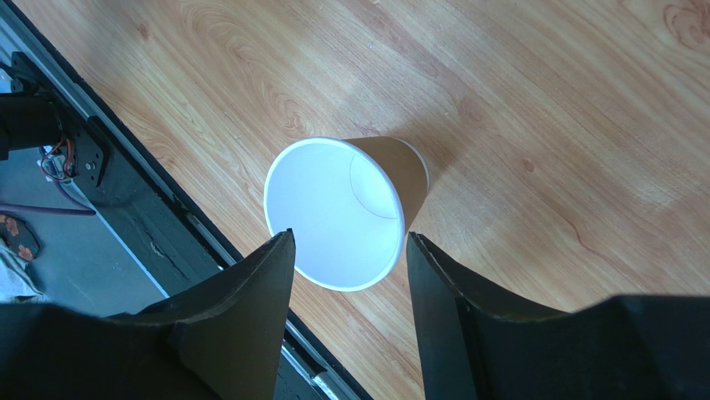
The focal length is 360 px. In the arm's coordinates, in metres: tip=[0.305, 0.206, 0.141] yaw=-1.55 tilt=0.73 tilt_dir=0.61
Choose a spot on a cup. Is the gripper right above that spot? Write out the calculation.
Cup: at (346, 188)
Going straight down, the gripper lands at: (415, 187)
Offset right in the image ~ -0.060 m
Offset up in the image ~ -0.012 m
Image right, in the arm's axes = (cos(yaw), sin(yaw)) = (cos(-1.55), sin(-1.55)) = (0.021, -1.000)
Image up, in the arm's axes = (-sin(yaw), cos(yaw)) = (1.000, 0.021)
Move = offset right * image right + offset up * image up = -0.060 * (0.021, -1.000) + (-0.012) * (1.000, 0.021) = (-0.013, 0.060) m
Target = tip + move = (0.305, 0.206) + (-0.013, 0.060) = (0.292, 0.266) m
Distance to move = sqrt((-0.013)**2 + 0.060**2) = 0.061 m
Lined up (within 0.02 m)? 0.061 >= 0.02, so no
